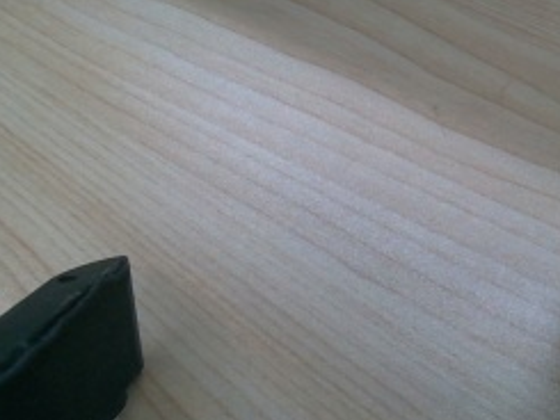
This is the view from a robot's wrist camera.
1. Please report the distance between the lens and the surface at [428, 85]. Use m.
0.13
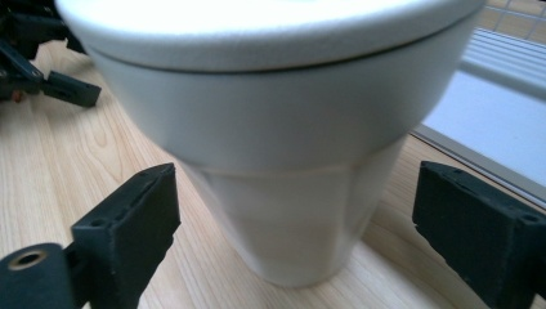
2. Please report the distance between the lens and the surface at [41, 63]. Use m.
0.33
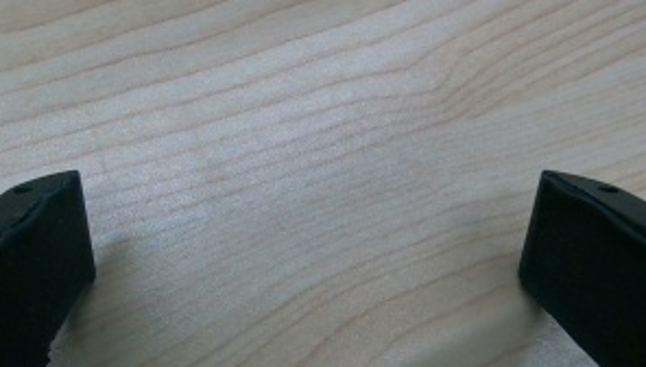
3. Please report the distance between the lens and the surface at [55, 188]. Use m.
0.08
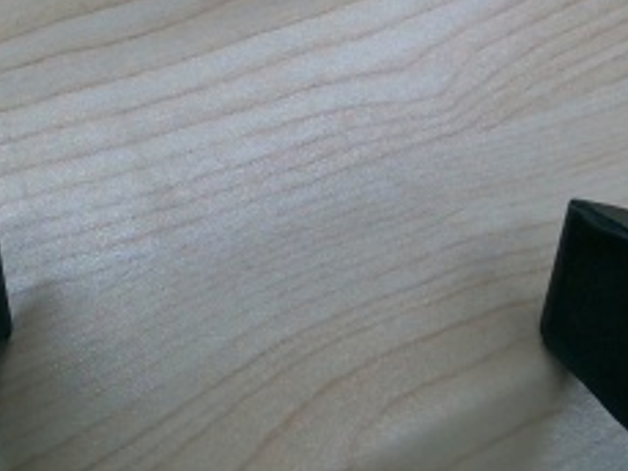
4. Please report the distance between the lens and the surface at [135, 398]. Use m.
0.09
